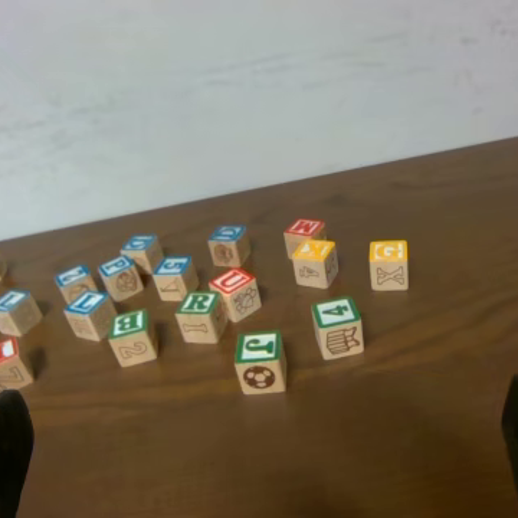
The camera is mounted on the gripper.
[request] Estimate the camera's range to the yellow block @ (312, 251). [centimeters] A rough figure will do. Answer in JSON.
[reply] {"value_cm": 41}
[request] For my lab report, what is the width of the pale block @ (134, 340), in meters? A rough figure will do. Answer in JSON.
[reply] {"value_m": 0.03}
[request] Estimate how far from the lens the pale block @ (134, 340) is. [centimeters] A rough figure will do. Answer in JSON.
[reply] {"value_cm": 36}
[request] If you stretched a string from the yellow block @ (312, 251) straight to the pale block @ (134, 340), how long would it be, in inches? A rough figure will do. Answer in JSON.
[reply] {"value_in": 7}
